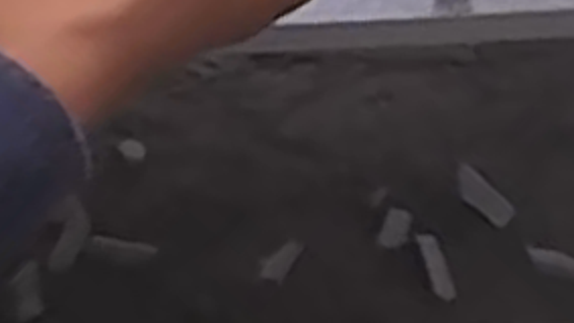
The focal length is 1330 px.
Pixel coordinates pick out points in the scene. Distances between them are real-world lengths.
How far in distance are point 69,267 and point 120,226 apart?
0.04m

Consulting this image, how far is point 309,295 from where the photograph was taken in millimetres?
698

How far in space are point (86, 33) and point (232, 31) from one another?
0.07m

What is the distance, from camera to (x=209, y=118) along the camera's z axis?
0.79 metres

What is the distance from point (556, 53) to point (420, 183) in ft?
0.43

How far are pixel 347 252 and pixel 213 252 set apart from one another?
0.240 feet

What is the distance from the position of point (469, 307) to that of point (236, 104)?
19.5 centimetres

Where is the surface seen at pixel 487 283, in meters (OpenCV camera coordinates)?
(0.107, 0.065, 0.704)

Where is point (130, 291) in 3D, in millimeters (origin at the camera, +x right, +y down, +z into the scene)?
(-84, 70, 714)

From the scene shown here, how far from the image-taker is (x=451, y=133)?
30.48 inches

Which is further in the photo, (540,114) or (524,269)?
(540,114)

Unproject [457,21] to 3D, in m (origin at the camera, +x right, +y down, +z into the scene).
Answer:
(0.073, -0.060, 0.569)

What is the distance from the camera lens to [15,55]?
330 mm

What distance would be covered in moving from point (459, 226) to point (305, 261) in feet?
0.29

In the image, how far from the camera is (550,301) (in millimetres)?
696

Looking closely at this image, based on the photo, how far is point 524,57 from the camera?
807 mm

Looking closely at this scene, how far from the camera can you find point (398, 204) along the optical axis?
73.8 centimetres

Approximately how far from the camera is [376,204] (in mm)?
738

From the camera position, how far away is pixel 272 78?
2.649 feet
